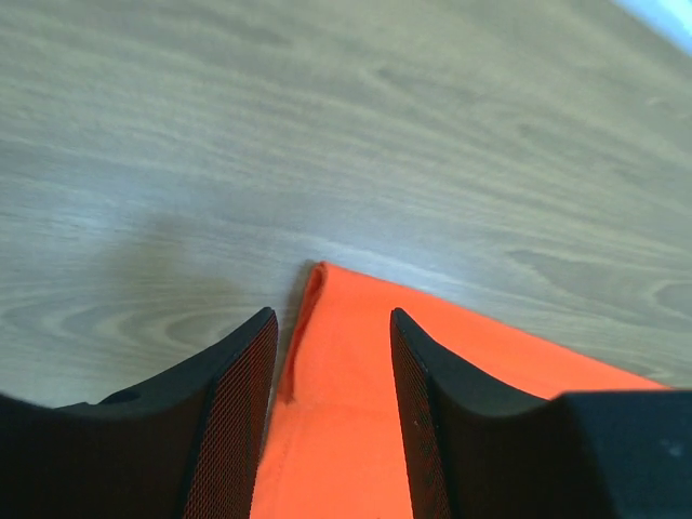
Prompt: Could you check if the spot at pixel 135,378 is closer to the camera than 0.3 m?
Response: yes

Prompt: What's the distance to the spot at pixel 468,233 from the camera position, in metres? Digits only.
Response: 0.294

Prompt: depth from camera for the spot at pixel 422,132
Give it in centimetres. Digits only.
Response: 27.5

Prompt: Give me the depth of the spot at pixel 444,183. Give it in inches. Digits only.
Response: 11.2

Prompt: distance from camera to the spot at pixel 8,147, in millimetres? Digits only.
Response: 184

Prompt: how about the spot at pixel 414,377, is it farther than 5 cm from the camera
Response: yes

